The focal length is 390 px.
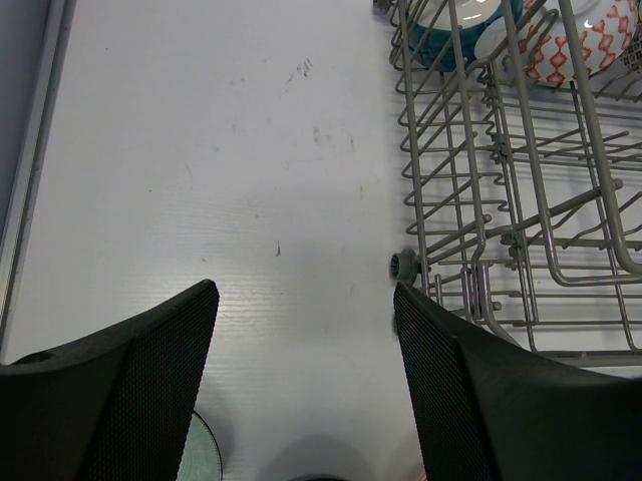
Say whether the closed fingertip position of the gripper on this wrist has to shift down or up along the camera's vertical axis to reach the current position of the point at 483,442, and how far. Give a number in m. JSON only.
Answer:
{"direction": "down", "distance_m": 0.018}

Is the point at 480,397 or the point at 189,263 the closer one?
the point at 480,397

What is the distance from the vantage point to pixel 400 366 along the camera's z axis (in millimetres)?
366

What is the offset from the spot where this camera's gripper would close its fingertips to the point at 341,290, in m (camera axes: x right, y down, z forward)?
(0.027, 0.027, 0.228)

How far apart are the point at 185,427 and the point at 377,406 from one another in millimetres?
268

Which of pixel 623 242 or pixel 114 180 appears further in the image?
pixel 114 180

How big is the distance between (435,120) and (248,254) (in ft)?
0.84

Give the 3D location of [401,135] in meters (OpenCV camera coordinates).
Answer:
(0.092, -0.120, 0.438)

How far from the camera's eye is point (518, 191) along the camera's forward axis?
41.1 centimetres

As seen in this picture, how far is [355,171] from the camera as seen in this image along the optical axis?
0.42 m

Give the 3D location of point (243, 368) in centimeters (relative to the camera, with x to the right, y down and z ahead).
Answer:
(-6.7, 11.0, 34.4)

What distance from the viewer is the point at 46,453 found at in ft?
0.20

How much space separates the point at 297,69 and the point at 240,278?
0.803ft

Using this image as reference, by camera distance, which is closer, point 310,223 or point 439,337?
point 439,337

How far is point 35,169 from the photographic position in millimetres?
365

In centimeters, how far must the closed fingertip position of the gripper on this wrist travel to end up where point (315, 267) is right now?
23.1

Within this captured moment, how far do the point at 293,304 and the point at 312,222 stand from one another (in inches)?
3.27

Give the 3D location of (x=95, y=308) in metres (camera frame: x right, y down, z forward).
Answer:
(-0.194, 0.057, 0.338)

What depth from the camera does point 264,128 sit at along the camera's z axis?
1.354ft

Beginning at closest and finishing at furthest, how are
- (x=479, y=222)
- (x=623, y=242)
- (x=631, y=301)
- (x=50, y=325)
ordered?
(x=623, y=242)
(x=479, y=222)
(x=50, y=325)
(x=631, y=301)

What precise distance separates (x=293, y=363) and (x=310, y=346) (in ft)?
0.07

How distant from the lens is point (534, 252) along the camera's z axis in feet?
1.38

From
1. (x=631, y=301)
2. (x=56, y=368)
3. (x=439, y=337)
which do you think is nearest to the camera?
(x=56, y=368)

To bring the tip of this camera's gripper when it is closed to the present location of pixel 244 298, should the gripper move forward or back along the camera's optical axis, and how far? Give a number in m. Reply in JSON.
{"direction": "forward", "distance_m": 0.212}

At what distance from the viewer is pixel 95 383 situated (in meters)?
0.07

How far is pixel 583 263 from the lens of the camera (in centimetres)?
42.8

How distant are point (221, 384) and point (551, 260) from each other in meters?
0.27
